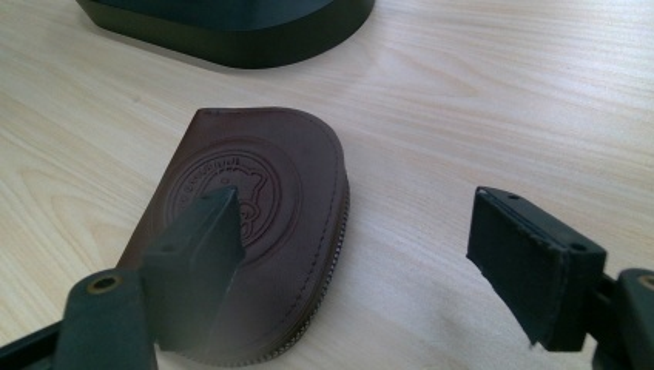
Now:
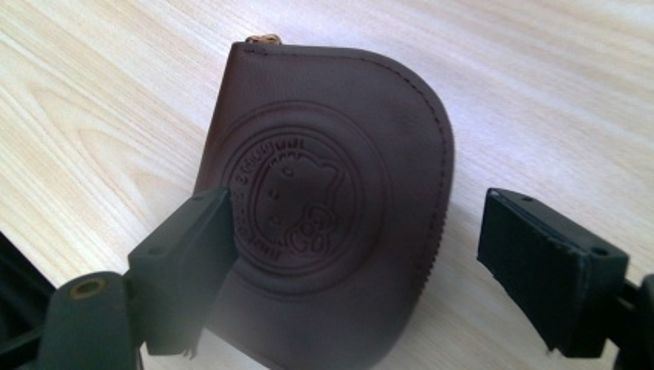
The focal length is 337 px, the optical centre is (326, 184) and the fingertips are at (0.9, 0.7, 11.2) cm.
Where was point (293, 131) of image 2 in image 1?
[232, 154]
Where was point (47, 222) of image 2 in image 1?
out of view
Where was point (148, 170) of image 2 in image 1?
[107, 221]
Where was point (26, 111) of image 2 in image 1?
[8, 187]
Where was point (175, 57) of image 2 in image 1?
[151, 142]
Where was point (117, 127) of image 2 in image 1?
[89, 191]
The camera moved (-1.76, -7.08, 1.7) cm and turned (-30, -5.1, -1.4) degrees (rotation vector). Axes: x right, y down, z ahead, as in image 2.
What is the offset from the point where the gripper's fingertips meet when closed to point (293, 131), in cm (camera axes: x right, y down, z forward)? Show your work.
Same point in image 1: (232, 154)
Lens distortion: small
With the camera's turn undone = (232, 154) rotated by (30, 5.1, 1.4) degrees = (251, -52)
Disparity in y = -52 - 131 = -183 px
Pixels from centre = -52 - 184 = -236 px
Depth = (focal length * move down - pixels from centre * move ahead) / disparity = (337 * (-7.08) - (-236) * 1.7) / (-183) = (-2385.96 - (-401.2)) / (-183) = -1984.76 / (-183) = 10.8 cm
Right of the camera = (x - centre x) * depth / focal length = (293 - 326) * 10.8 / 337 = -1.1 cm
Down from the camera = (y - centre y) * depth / focal length = (131 - 184) * 10.8 / 337 = -1.7 cm
Offset = (right, down, depth) - fingertips = (-1.1, -1.7, 10.8) - (0.9, 0.7, 11.2) = (-2.0, -2.4, -0.4) cm
Between the fingers? no
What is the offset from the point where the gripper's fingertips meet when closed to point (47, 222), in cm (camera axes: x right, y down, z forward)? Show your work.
Same point in image 1: out of view, so can't triangulate
Estimated depth ~ 17.0 cm
Right of the camera ~ -14.3 cm
Down from the camera ~ 2.0 cm
Offset = (right, down, depth) - fingertips = (-14.3, 2.0, 17.0) - (0.9, 0.7, 11.2) = (-15.2, 1.3, 5.8) cm
Between the fingers? no
